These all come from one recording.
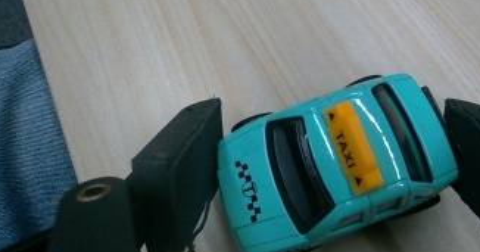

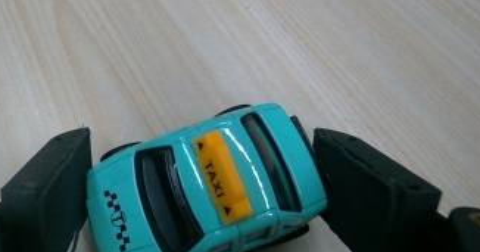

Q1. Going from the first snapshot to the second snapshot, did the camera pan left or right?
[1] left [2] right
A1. [2] right

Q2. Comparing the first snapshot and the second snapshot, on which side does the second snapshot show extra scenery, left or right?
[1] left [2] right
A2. [2] right

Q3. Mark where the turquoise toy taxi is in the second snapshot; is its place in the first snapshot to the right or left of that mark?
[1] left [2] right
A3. [2] right

